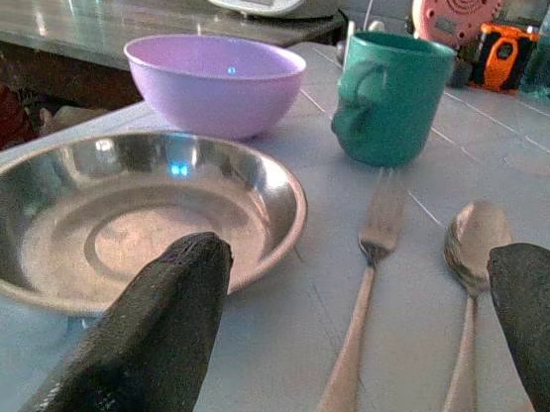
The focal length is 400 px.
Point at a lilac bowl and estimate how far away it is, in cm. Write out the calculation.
Position in the image: (214, 86)
Edge pixels: (132, 73), (296, 98)
Apparent span = sqrt((296 - 132)^2 + (98 - 73)^2) = 166 px
Actual span ≈ 12.1 cm
Depth = focal length * actual span / apparent span = 400 * 12.1 / 166 = 29.2 cm
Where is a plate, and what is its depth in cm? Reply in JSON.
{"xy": [93, 206], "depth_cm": 23.6}
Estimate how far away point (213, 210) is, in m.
0.249
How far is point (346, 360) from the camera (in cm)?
17.5
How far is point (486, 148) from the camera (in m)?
0.405
